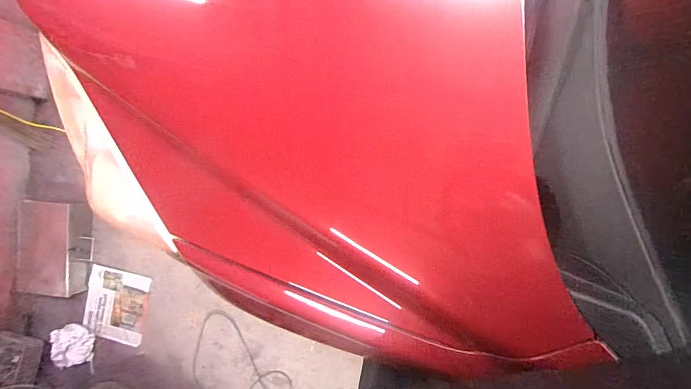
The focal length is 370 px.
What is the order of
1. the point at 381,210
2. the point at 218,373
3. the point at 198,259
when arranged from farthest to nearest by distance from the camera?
1. the point at 218,373
2. the point at 381,210
3. the point at 198,259

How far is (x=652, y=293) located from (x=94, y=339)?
1777 mm

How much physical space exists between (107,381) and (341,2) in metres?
2.163

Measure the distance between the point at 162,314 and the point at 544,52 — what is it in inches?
62.73

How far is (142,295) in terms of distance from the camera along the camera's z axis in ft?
4.936

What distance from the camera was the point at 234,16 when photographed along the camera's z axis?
4.455ft

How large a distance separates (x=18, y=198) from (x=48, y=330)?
525mm

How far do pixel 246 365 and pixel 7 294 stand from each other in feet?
3.220

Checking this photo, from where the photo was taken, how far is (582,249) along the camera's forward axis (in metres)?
0.339

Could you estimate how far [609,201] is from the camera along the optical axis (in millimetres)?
326

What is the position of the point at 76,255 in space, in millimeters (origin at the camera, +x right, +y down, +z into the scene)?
(-1082, 247, 1487)

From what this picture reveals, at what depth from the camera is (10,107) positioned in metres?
1.372

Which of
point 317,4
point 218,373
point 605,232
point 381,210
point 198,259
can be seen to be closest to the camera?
point 605,232

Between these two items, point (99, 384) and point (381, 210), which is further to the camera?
point (99, 384)

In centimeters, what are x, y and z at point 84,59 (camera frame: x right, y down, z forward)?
(-41.7, -21.6, 59.0)

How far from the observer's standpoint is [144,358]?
1.384 metres

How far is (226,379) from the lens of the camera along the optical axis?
56.29 inches

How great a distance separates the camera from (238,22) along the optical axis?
54.25 inches

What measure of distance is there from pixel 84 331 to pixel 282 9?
1.560 m

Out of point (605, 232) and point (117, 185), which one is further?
point (117, 185)

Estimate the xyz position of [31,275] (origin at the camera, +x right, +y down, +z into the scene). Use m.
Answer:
(-1.221, 0.315, 1.436)

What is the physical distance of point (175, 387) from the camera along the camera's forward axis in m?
1.474
